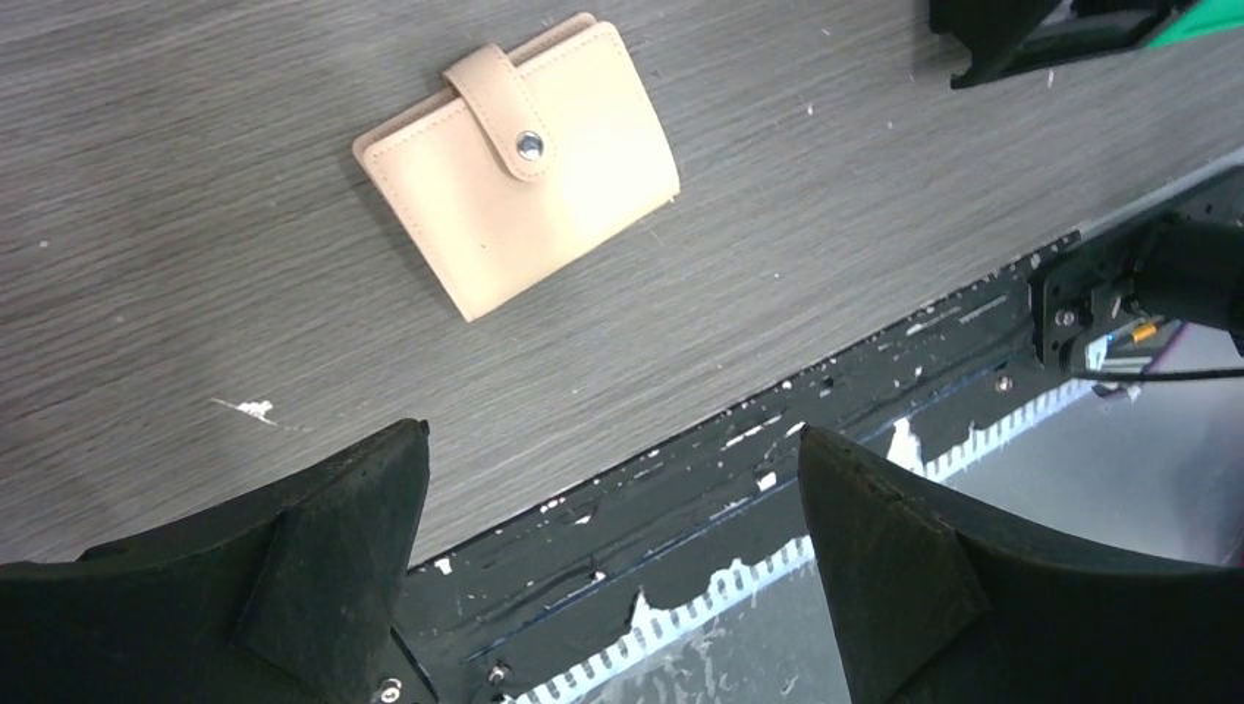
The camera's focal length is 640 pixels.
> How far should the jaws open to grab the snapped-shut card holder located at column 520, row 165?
104 mm.
